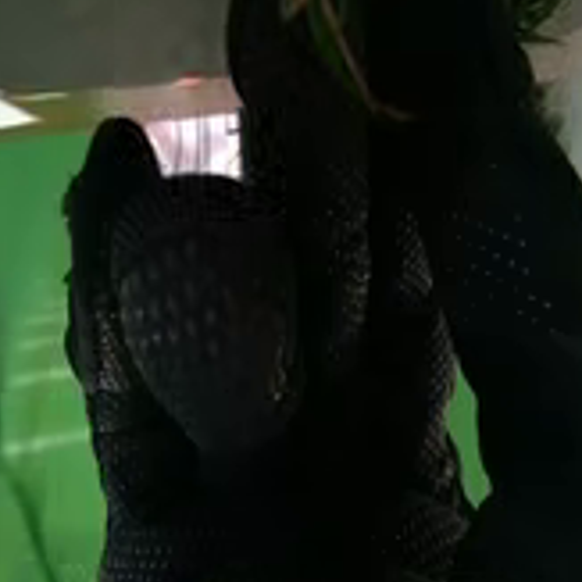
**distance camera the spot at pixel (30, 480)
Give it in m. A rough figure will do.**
1.18 m

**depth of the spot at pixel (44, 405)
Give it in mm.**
1165 mm

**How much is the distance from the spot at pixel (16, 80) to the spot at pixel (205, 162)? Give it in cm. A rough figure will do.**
57 cm

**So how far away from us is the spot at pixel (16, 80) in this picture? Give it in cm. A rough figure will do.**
24 cm

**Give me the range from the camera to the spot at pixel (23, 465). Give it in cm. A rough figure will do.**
117 cm

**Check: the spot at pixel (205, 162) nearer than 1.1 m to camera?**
yep

